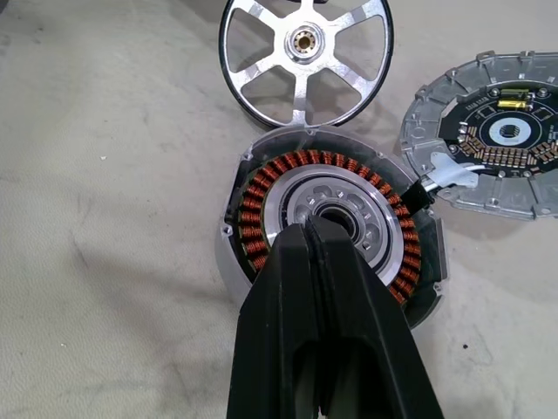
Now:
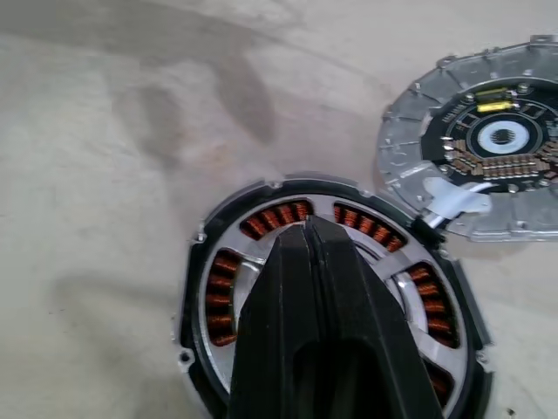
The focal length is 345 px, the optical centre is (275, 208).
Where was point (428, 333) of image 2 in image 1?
[402, 263]
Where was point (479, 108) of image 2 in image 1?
[499, 103]
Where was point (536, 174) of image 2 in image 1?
[524, 166]
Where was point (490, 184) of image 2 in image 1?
[484, 167]
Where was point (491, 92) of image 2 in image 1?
[514, 90]
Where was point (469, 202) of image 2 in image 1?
[461, 177]
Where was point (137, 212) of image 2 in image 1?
[203, 138]
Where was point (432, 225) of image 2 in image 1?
[427, 189]
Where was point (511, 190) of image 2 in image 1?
[499, 175]
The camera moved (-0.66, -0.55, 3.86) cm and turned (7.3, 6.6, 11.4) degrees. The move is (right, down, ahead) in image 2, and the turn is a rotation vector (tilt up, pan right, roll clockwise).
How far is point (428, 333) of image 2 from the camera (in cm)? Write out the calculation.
In image 1: (402, 263)
Lens distortion: small
Without the rotation = (402, 263) rotated by (-7.3, -6.6, -11.4) degrees = (374, 284)
Shift in x = 374 - 428 = -54 px
Pixels from centre = 374 - 275 = 99 px
Depth = (focal length × move right - pixels from centre × move ahead) / shift = (345 × (-0.66) - 99 × 3.86) / (-54) = (-227.7 - 382.14) / (-54) = -609.84 / (-54) = 11.3 cm
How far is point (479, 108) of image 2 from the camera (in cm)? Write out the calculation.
In image 1: (499, 103)
Lens distortion: small
Without the rotation = (499, 103) rotated by (-7.3, -6.6, -11.4) degrees = (422, 120)
Shift in x = 422 - 479 = -57 px
Pixels from centre = 422 - 275 = 147 px
Depth = (focal length × move right - pixels from centre × move ahead) / shift = (345 × (-0.66) - 147 × 3.86) / (-57) = (-227.7 - 567.42) / (-57) = -795.12 / (-57) = 13.9 cm
